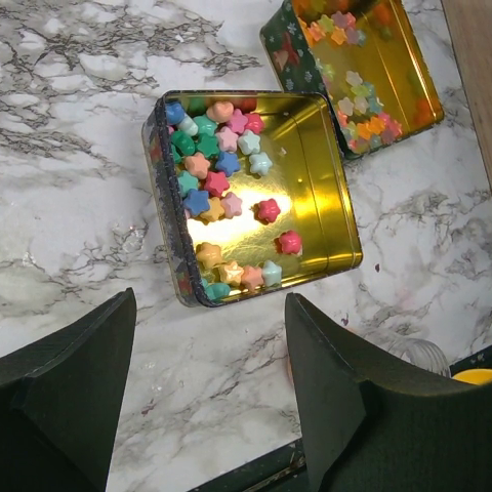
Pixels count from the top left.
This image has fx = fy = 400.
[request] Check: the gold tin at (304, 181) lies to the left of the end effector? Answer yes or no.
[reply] No.
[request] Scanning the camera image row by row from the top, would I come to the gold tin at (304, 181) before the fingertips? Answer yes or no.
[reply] Yes.
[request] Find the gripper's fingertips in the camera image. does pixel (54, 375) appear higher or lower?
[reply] Lower.
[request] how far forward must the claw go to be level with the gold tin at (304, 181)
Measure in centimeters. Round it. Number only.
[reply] 24
